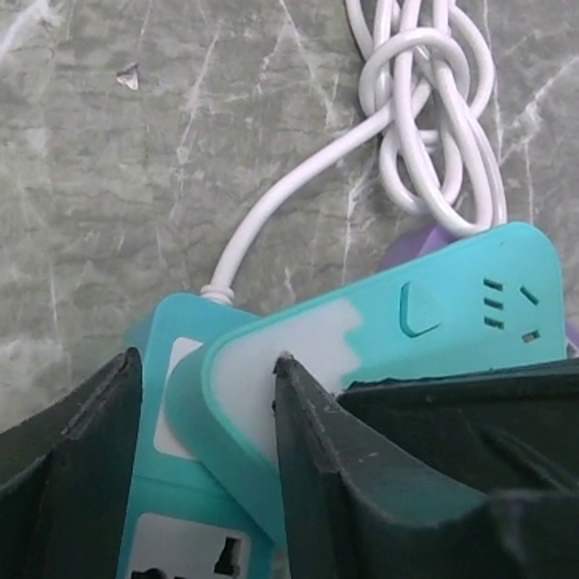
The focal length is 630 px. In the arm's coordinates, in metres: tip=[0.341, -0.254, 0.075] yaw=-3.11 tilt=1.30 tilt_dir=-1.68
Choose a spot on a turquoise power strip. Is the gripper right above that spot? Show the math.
Turquoise power strip: pixel (477, 306)
Where the gripper would land: (198, 374)
Gap right in the image ≈ 0.086 m
Gap up in the image ≈ 0.029 m
Image right, in the arm's axes = (cos(yaw), sin(yaw)) = (cos(-3.11), sin(-3.11)) = (-1.000, -0.032)
Image up, in the arm's axes = (-sin(yaw), cos(yaw)) = (0.032, -1.000)
Move = gap right × image right + gap up × image up = 0.086 × (-1.000, -0.032) + 0.029 × (0.032, -1.000) = (-0.085, -0.032) m
Target = tip + move = (0.341, -0.254) + (-0.085, -0.032) = (0.256, -0.286) m
Distance to move = √((-0.085)² + (-0.032)²) = 0.091 m
Lined up (within 0.02 m)? 0.091 ≥ 0.02, so no
